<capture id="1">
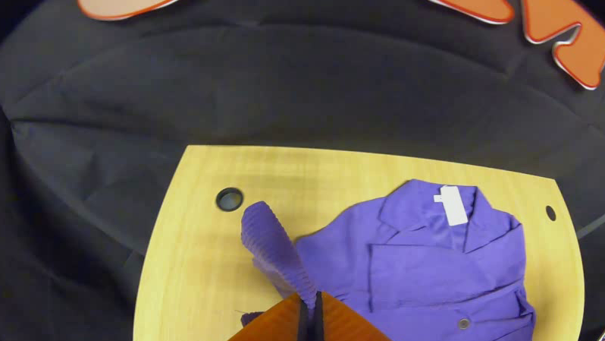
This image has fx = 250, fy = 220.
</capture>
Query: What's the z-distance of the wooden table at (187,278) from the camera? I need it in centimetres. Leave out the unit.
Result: 34.7
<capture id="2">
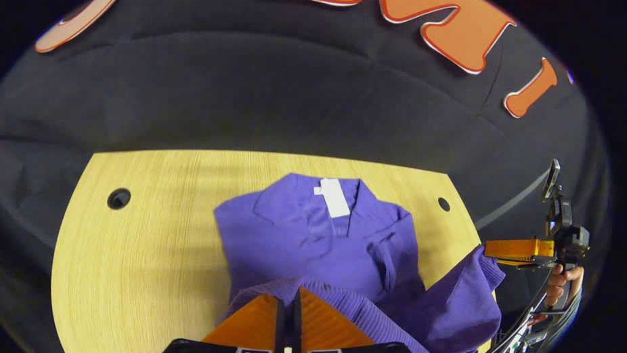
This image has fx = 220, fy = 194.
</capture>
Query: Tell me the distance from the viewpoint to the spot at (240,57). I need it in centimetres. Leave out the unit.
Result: 26.0
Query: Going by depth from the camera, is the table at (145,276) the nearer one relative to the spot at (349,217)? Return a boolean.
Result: True
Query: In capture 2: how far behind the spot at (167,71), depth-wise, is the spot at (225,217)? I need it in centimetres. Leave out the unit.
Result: 11.1
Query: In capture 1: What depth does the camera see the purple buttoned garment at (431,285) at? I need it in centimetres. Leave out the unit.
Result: 32.4
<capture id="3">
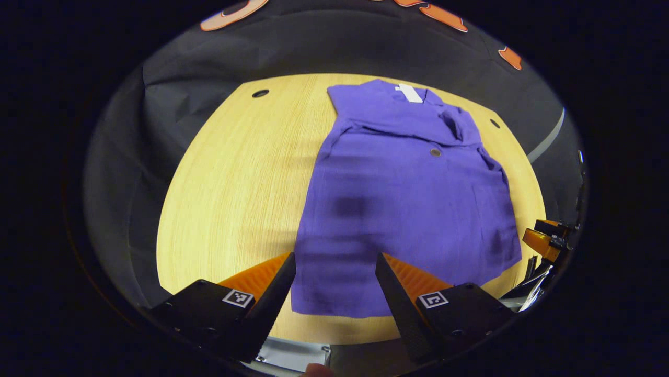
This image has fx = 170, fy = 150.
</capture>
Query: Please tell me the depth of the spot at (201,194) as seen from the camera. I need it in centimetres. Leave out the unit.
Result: 25.4
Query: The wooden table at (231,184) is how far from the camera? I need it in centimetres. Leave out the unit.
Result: 26.3
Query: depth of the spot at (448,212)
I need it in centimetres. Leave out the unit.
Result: 22.7
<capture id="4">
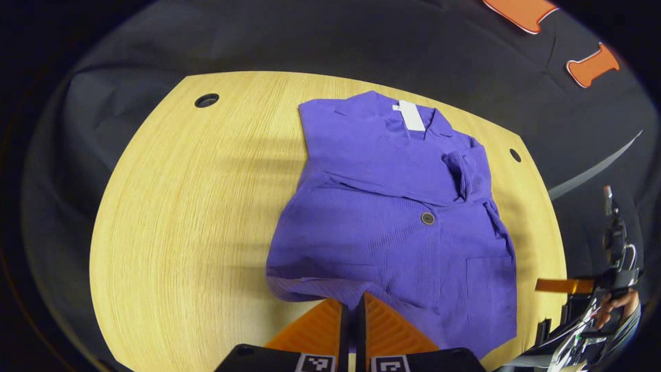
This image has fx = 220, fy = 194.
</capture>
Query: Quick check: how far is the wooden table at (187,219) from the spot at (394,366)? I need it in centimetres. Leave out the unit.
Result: 31.8
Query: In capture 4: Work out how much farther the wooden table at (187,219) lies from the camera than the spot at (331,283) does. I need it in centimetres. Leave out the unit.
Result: 12.5
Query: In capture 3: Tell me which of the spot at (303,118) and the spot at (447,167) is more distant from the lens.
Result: spot at (303,118)
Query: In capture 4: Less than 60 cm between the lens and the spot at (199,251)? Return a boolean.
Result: True
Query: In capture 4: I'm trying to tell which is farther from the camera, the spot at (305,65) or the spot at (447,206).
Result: spot at (305,65)
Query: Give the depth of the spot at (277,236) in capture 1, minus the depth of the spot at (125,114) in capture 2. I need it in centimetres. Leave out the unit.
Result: -11.6
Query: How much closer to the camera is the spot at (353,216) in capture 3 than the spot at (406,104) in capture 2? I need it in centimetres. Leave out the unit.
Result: 13.8
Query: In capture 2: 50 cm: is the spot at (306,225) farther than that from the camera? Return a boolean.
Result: False
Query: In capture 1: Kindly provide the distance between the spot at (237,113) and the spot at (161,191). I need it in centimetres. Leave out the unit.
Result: 38.3
